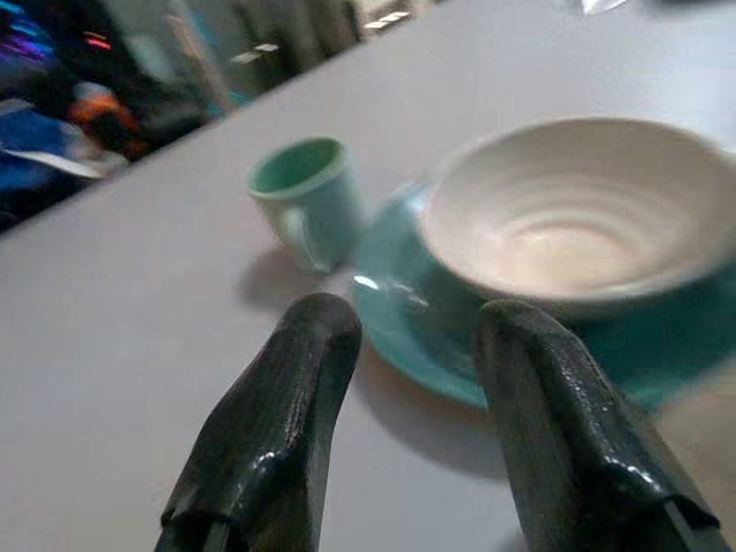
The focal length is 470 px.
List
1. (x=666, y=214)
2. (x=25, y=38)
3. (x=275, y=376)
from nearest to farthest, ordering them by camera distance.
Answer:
(x=275, y=376) → (x=666, y=214) → (x=25, y=38)

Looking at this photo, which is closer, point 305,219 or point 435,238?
point 435,238

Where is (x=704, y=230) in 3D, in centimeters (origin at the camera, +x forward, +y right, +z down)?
(23.2, 16.5, -2.2)

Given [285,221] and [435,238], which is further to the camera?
[285,221]

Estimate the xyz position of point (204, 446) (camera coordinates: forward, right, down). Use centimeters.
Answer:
(6.0, -2.2, 2.2)

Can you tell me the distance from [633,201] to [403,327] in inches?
6.14

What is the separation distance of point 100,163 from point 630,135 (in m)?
0.79

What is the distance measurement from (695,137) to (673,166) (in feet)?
0.06

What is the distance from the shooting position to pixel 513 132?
301 mm

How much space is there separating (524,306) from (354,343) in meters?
0.04

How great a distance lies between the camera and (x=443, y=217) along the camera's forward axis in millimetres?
282

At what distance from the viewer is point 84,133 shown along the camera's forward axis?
32.95 inches

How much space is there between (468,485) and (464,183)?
17.7cm

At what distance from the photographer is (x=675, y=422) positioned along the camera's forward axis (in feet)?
0.66

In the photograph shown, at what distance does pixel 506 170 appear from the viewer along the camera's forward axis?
12.03 inches

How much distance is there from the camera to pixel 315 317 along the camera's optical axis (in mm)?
85

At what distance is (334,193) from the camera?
0.32 metres

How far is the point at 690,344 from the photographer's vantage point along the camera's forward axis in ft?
0.71

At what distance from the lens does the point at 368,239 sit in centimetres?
32.3

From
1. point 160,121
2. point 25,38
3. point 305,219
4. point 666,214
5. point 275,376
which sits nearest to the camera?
point 275,376

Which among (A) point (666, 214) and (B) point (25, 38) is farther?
(B) point (25, 38)

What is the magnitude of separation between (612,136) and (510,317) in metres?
0.25

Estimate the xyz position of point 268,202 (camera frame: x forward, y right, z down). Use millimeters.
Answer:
(327, -73, -50)
